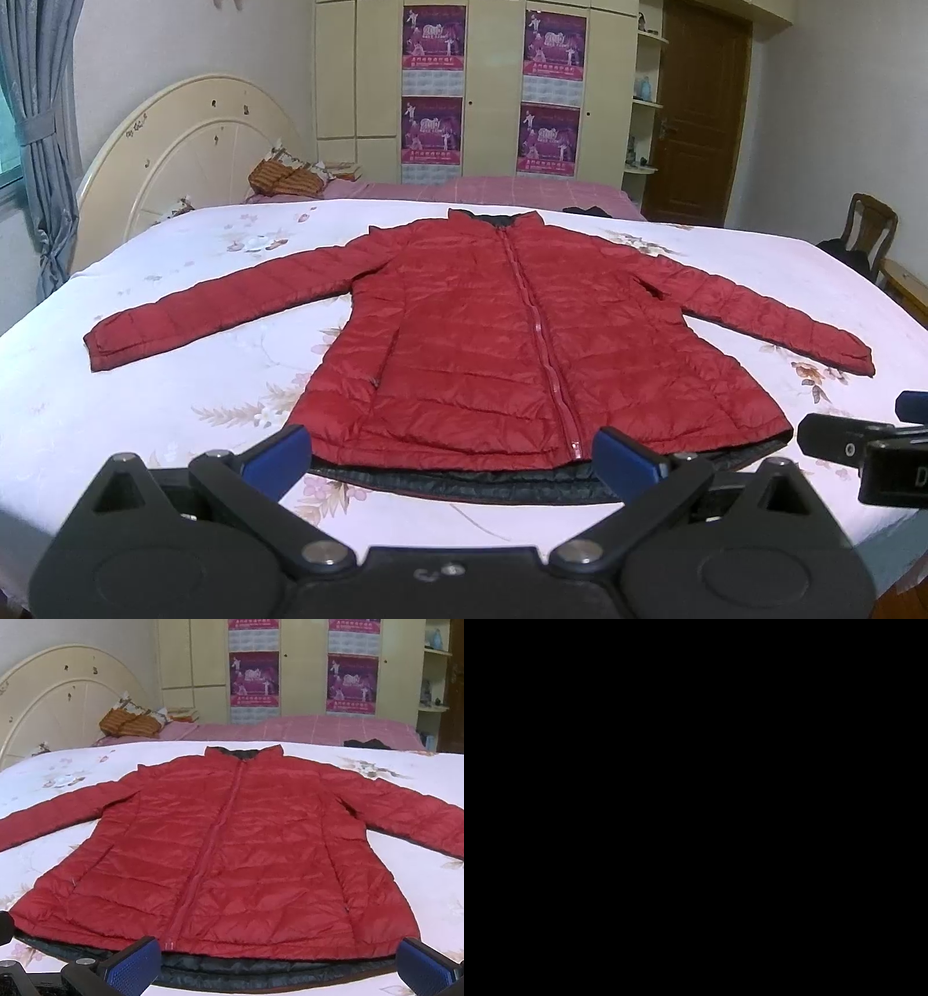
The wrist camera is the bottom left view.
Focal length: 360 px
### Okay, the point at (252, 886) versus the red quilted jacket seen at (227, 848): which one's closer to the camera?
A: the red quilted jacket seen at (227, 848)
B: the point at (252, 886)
B

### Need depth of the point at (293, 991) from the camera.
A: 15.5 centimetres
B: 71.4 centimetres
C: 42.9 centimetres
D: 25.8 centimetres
D

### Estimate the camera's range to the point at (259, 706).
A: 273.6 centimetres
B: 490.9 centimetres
A

